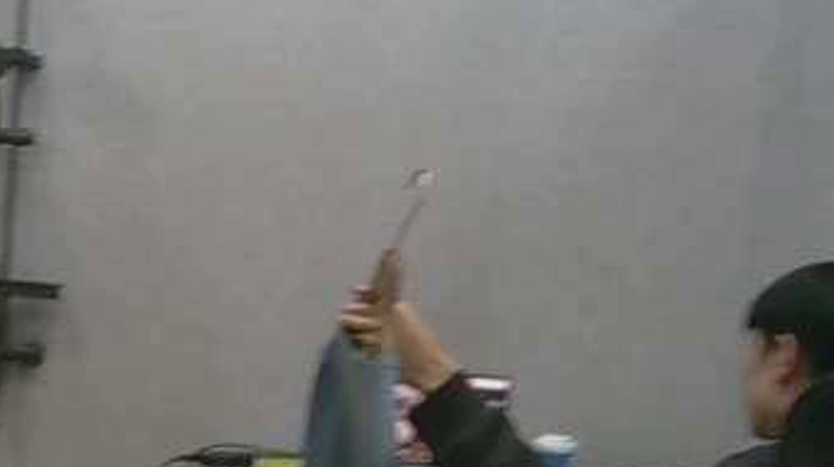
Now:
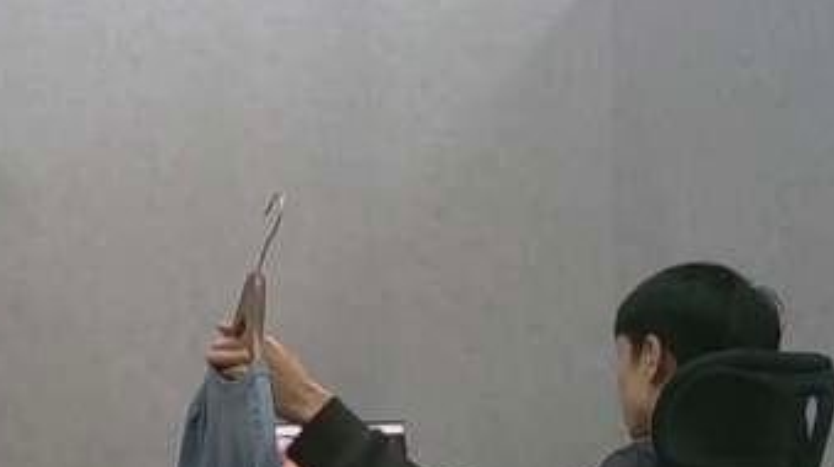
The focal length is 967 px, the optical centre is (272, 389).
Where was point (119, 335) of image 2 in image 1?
[233, 263]
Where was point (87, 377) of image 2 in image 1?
[198, 301]
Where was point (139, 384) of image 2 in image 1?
[248, 313]
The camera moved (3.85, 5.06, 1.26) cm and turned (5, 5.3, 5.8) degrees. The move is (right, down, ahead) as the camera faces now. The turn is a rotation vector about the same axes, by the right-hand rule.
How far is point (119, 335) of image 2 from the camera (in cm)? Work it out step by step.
In image 1: (233, 263)
Lens distortion: small
Corrected for the turn = (233, 263) rotated by (-5, -5.3, -5.8) degrees = (135, 356)
Disparity in y = 356 - 335 = 21 px
Pixels from centre = 356 - 389 = -33 px
Depth = (focal length × move down - pixels from centre × move ahead) / disparity = (967 × 5.06 - (-33) × 1.26) / 21 = (4893.02 - (-41.58)) / 21 = 4934.6 / 21 = 235.0 cm
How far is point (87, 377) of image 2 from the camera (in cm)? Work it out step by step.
In image 1: (198, 301)
Lens distortion: small
Corrected for the turn = (198, 301) rotated by (-5, -5.3, -5.8) degrees = (103, 398)
Disparity in y = 398 - 377 = 21 px
Pixels from centre = 398 - 389 = 9 px
Depth = (focal length × move down - pixels from centre × move ahead) / disparity = (967 × 5.06 - 9 × 1.26) / 21 = (4893.02 - 11.34) / 21 = 4881.68 / 21 = 232.5 cm
